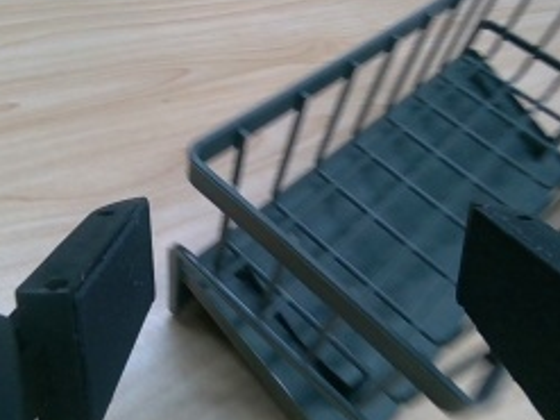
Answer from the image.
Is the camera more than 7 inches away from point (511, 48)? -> Yes
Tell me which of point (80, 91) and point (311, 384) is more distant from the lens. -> Point (80, 91)
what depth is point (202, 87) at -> 11.5 inches
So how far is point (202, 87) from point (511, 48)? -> 9.9 inches
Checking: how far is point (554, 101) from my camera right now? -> 14.1 inches
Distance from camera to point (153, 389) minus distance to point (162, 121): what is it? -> -3.2 inches
